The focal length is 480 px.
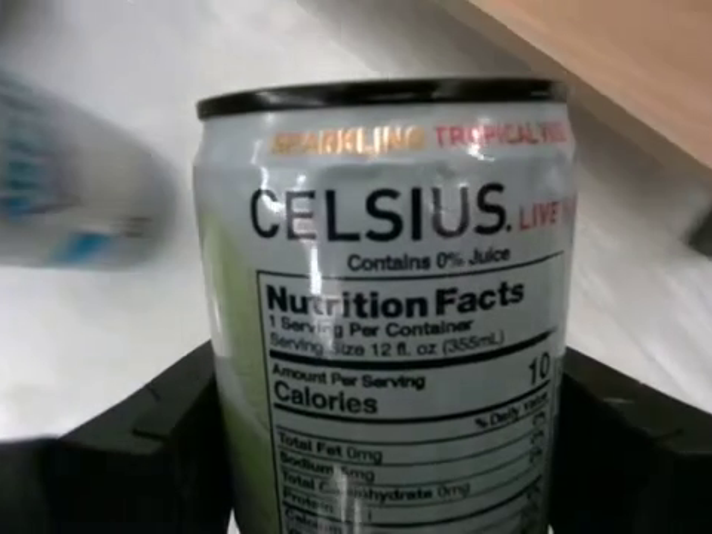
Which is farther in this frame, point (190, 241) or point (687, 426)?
point (190, 241)

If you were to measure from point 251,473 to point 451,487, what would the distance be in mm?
29

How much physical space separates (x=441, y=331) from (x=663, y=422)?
0.109 feet

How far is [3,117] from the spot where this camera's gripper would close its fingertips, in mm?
115

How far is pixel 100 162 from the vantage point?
156 millimetres

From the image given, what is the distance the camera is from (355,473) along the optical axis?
0.205ft

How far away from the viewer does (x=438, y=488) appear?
0.06 metres

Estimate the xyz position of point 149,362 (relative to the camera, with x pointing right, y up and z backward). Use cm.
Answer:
(-8.5, -3.9, -19.3)

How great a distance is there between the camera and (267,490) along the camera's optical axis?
0.07m

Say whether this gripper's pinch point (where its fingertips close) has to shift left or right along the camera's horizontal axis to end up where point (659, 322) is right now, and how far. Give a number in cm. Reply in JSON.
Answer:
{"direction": "right", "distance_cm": 10.1}

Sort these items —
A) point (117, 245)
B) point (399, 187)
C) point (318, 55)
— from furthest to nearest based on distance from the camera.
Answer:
point (318, 55) → point (117, 245) → point (399, 187)

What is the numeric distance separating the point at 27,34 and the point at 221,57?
92 mm

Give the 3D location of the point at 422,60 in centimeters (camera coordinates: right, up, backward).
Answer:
(2.6, 8.1, -18.8)

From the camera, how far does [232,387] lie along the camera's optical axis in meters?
0.07

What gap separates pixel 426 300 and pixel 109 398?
0.18 metres

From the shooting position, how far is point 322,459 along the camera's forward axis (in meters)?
0.06

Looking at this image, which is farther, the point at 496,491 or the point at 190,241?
the point at 190,241

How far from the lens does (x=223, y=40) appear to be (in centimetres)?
19.7

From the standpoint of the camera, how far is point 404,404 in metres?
0.06

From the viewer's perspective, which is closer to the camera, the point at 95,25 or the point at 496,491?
the point at 496,491

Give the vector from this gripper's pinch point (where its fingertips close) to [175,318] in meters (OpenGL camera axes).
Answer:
(-0.080, -0.002, -0.083)

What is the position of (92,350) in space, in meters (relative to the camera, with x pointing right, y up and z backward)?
(-0.110, -0.035, -0.196)

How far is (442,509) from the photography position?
6.4 cm

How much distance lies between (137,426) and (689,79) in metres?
0.16

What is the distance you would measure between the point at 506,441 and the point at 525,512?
0.01 meters

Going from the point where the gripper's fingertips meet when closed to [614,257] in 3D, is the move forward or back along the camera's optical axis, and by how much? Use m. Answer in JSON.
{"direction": "forward", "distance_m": 0.067}

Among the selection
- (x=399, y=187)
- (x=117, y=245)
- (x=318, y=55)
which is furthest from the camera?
(x=318, y=55)
